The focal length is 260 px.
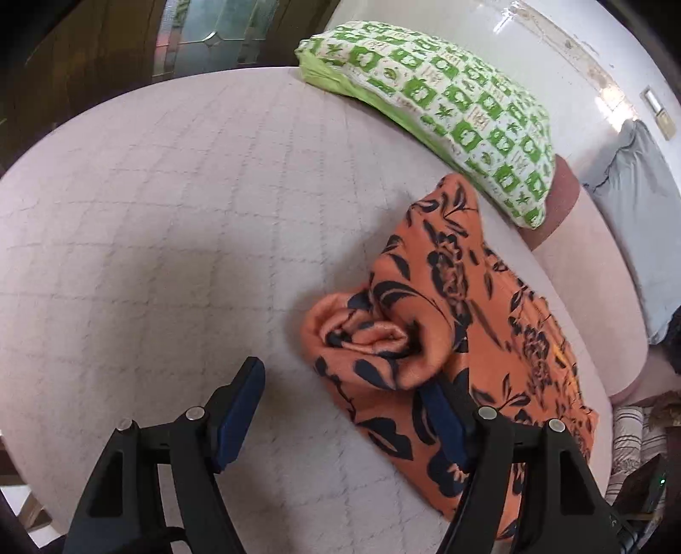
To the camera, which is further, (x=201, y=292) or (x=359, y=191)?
(x=359, y=191)

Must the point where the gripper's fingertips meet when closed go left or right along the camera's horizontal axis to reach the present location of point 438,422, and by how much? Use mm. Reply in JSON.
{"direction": "right", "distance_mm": 36}

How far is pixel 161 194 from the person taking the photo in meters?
0.142

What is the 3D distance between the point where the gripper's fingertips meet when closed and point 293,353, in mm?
26

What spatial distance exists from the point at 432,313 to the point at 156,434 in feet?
0.383

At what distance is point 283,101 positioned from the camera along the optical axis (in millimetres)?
270

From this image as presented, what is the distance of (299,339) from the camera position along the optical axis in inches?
5.67

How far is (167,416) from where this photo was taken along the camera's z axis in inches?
3.67

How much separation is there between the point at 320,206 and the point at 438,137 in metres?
0.264

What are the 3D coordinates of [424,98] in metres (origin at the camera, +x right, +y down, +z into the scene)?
(0.122, -0.278, 0.283)

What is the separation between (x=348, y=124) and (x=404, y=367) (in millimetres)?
331

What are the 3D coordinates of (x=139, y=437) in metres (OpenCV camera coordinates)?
(-0.065, 0.048, 0.056)

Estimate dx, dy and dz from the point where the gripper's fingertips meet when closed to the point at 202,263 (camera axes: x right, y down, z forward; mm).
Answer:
(-80, -52, 7)

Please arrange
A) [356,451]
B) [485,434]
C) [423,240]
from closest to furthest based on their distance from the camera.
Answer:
1. [485,434]
2. [356,451]
3. [423,240]

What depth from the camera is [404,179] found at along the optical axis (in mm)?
289

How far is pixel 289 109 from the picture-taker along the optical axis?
0.265 metres

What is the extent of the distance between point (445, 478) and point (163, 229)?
21.7 centimetres

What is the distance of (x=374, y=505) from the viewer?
11.2 centimetres

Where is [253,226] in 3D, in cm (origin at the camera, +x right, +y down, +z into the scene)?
(-5.8, -4.4, 16.5)

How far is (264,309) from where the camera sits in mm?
143

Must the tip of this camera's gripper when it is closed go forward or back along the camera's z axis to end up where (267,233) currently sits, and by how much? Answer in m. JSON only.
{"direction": "forward", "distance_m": 0.037}

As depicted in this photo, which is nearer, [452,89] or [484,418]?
[484,418]

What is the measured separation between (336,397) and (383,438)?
0.034 metres

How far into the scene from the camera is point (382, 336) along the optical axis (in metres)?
0.113

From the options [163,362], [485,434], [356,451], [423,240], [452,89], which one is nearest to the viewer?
[485,434]

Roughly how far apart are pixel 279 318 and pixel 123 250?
0.355 ft
